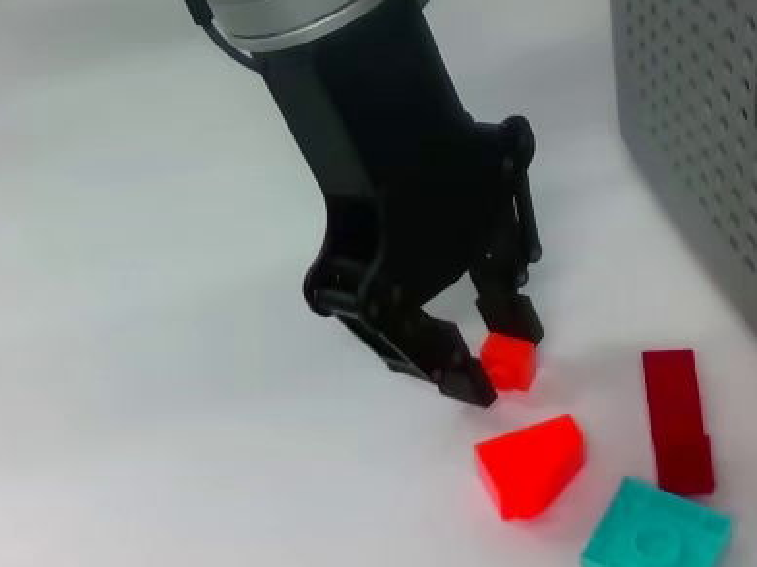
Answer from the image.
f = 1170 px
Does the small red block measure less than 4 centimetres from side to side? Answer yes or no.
Yes.
